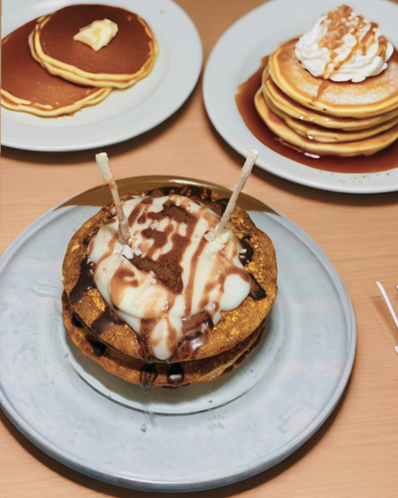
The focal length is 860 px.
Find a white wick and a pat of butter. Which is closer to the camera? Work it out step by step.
White wick: at (115, 197), depth ≈ 43.8 cm
Pat of butter: at (97, 33), depth ≈ 68.2 cm
Comparison: 43.8 < 68.2
Closer to the camera: white wick
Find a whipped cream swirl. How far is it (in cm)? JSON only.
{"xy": [343, 46], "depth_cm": 61.9}
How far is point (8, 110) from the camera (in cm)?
63.2
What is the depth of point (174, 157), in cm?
62.9
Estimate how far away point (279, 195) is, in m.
0.605
